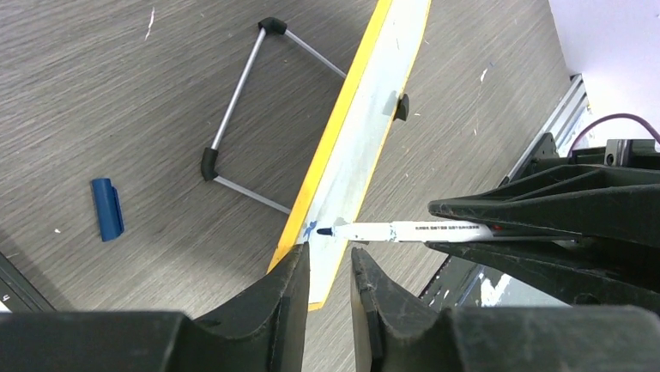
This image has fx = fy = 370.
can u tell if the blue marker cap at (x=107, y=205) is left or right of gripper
left
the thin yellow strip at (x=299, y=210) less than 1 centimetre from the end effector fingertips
no
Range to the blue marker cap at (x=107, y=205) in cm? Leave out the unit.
24.7
